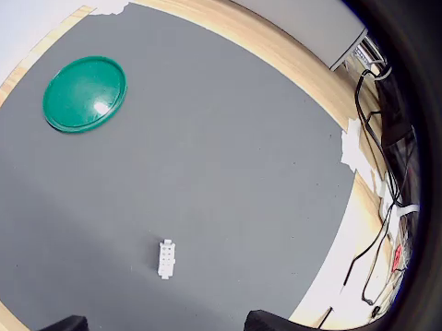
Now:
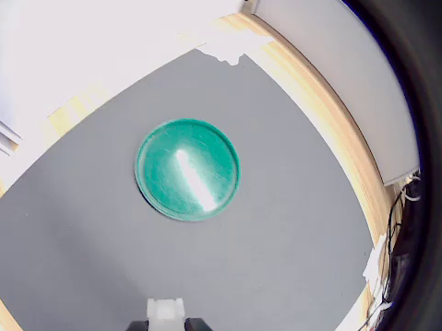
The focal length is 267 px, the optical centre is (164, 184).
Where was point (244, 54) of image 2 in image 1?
[129, 3]
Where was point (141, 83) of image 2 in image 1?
[47, 53]
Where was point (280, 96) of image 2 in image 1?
[166, 18]
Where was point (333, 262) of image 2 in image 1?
[281, 145]
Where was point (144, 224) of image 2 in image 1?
[54, 147]
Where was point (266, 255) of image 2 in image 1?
[176, 145]
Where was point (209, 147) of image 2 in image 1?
[98, 71]
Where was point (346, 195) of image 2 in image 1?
[270, 77]
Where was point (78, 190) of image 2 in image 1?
[9, 141]
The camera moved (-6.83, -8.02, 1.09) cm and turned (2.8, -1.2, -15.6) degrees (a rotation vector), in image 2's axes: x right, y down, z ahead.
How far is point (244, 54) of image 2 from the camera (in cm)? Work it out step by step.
Match in image 1: (129, 3)
Lens distortion: too large to triangulate
Depth ≈ 25.1 cm
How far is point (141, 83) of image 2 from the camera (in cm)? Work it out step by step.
Match in image 1: (47, 53)
Lens distortion: too large to triangulate
Depth ≈ 23.8 cm
